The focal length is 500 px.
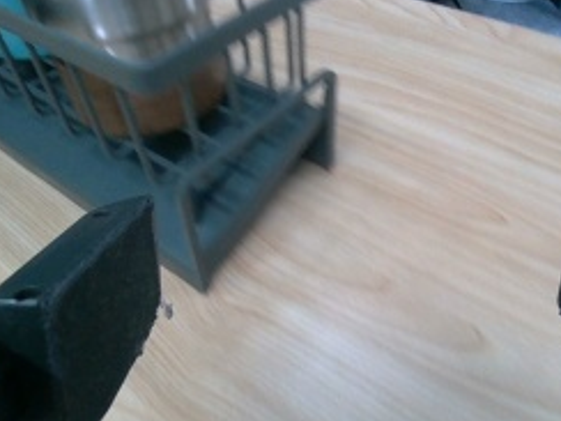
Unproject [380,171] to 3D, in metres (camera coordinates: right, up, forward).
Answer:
(0.051, 0.020, 0.253)

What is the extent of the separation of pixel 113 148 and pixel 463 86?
20.6 cm

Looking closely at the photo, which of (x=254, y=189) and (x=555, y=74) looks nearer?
(x=254, y=189)

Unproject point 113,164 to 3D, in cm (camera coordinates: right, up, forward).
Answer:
(-7.9, 2.2, 24.2)

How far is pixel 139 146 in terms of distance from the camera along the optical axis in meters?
0.19

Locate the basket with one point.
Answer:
(203, 208)

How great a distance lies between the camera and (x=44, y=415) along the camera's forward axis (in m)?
0.07

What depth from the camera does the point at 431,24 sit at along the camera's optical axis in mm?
359

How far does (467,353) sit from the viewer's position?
0.595 feet

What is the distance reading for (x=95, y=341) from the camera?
0.07 m

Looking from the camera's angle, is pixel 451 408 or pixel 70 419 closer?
pixel 70 419

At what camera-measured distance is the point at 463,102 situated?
0.946 feet

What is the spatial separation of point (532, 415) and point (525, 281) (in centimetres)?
5.6

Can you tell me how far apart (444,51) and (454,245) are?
0.559ft

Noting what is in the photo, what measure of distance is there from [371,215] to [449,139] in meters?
0.07

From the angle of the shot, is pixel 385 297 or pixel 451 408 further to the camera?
pixel 385 297

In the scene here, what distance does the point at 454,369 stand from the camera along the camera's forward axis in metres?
0.18

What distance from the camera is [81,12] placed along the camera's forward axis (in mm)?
170
